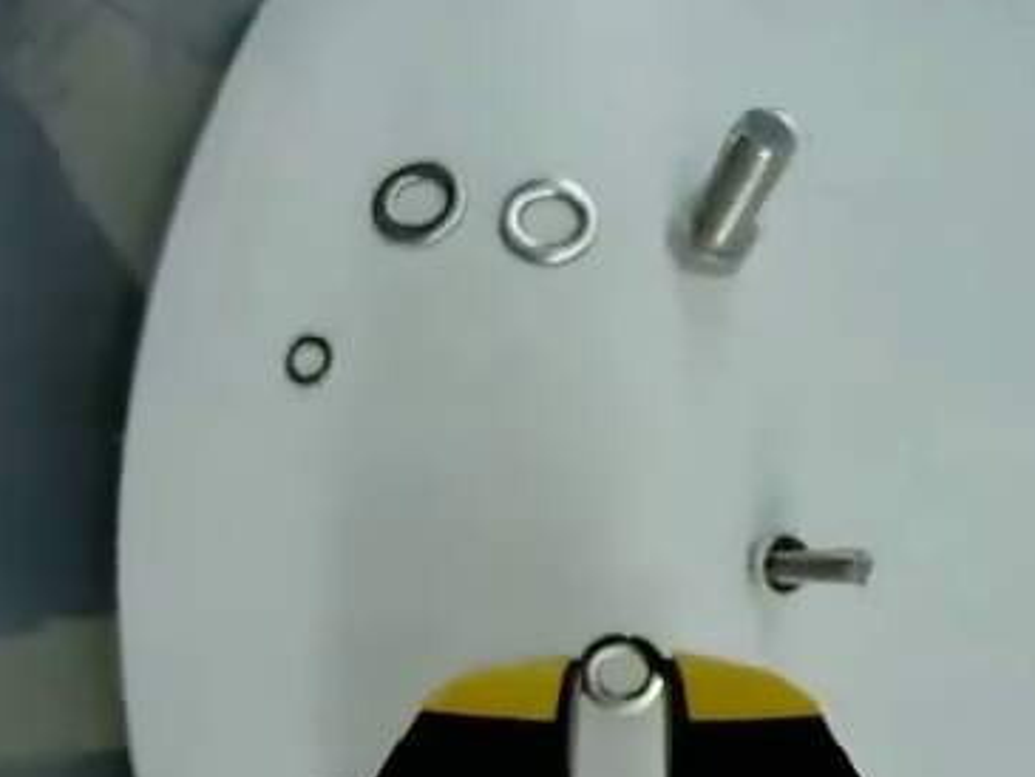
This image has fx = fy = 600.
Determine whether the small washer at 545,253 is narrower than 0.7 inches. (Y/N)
N
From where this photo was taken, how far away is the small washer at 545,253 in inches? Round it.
8 inches
